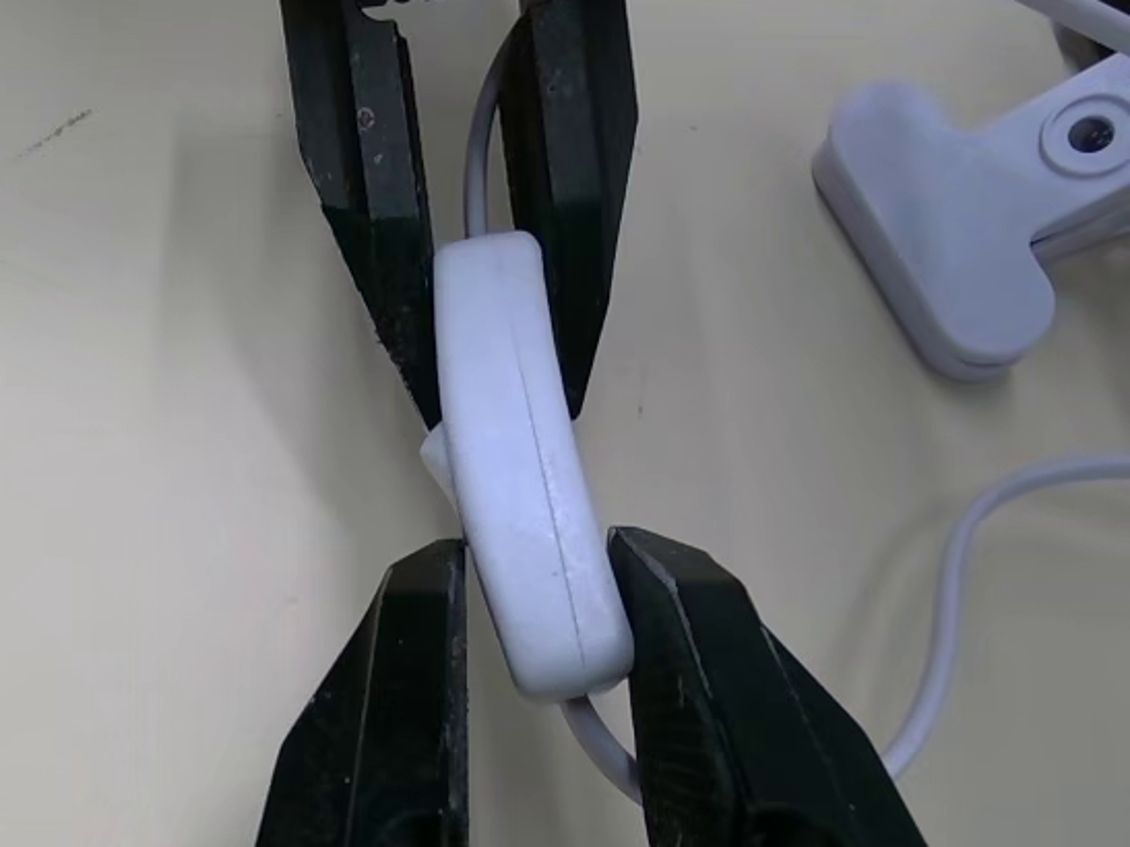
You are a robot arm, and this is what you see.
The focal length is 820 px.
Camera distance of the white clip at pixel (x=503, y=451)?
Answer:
Approximately 9 cm
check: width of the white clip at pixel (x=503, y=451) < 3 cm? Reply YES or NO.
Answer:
YES
